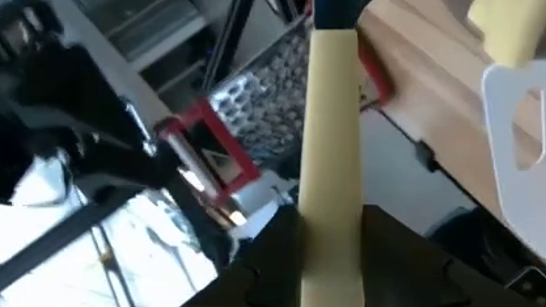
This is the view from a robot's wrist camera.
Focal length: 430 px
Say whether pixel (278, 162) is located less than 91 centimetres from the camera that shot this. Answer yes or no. Yes
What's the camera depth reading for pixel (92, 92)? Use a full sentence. From the look of it, pixel (92, 92) is 27.5 centimetres from the camera.
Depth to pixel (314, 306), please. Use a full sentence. Seen from the camera, pixel (314, 306) lies at a depth of 9.5 centimetres.
